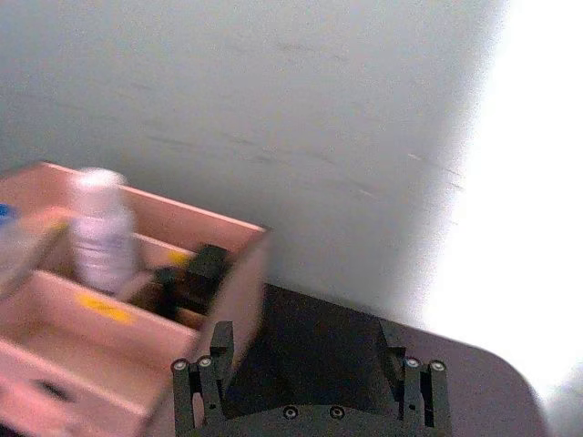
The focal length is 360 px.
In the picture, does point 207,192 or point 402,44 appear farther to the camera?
point 207,192

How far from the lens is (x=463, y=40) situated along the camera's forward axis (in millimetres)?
307

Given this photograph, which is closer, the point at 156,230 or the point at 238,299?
the point at 238,299

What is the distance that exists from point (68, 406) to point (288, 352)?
204 mm

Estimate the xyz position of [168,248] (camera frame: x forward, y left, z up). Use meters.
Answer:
(0.317, 0.107, -0.027)

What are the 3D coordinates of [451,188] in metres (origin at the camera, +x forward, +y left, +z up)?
(0.369, -0.167, 0.031)

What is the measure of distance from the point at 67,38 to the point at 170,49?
0.445 ft

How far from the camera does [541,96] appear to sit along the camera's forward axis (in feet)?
1.018

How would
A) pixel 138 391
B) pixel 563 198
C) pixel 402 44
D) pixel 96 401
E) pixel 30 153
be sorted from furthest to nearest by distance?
pixel 30 153, pixel 563 198, pixel 402 44, pixel 138 391, pixel 96 401

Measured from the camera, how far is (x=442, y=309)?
0.438 m

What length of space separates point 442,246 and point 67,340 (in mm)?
385

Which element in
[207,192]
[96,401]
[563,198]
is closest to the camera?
[96,401]

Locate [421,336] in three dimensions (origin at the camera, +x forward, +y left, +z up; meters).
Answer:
(0.430, -0.159, -0.142)

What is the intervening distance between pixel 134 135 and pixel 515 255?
46.6cm

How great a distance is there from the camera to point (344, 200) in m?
0.409

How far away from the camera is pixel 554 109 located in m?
0.312

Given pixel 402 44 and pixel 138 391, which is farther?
pixel 402 44

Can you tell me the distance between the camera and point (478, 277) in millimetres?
406

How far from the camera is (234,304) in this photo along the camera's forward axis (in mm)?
306

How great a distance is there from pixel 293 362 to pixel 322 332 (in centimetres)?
5.5

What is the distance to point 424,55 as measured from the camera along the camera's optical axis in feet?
1.050

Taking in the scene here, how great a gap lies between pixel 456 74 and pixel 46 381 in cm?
41.1

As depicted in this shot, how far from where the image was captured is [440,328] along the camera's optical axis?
0.450 meters
